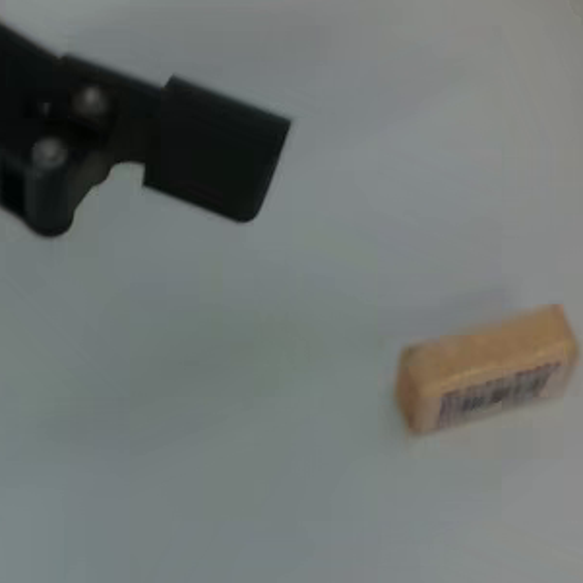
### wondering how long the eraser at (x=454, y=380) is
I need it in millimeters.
35 millimeters

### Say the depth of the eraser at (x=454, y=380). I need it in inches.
8.8 inches

